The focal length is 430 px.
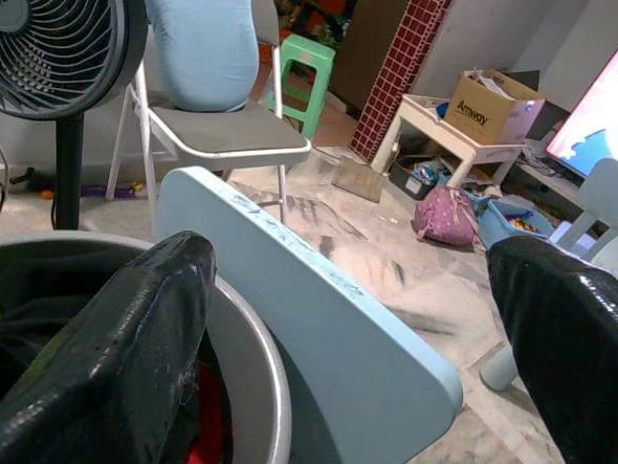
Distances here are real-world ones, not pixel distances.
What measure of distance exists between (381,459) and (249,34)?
106.8 cm

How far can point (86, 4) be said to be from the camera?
500mm

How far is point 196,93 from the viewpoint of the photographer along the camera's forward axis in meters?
1.081

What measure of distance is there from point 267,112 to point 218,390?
3.189ft

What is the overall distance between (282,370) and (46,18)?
500 mm

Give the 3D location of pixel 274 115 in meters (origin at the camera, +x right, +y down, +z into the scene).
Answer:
(-0.100, -0.344, 1.246)

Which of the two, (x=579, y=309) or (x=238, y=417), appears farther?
(x=238, y=417)

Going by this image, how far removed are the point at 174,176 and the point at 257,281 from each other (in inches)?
6.22

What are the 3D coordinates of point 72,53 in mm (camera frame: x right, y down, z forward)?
(-293, -221, 525)

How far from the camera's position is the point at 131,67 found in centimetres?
56.9

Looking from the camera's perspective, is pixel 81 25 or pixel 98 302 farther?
pixel 81 25

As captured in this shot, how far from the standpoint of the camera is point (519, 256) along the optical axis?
8.8 cm

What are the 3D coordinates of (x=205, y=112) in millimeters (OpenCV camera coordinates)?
(-274, -318, 1124)

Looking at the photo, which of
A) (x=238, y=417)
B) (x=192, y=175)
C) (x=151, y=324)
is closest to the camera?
(x=151, y=324)

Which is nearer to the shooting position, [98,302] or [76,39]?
[98,302]

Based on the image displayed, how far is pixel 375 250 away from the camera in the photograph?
5.125 feet

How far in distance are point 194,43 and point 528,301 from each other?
3.646ft

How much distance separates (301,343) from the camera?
0.410m

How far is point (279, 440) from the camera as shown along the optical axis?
31.2cm

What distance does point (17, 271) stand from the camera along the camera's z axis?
0.358m

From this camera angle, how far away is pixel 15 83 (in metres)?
0.542

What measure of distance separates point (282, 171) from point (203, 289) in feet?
3.903

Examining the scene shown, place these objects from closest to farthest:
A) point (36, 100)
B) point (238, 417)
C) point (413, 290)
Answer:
1. point (238, 417)
2. point (36, 100)
3. point (413, 290)
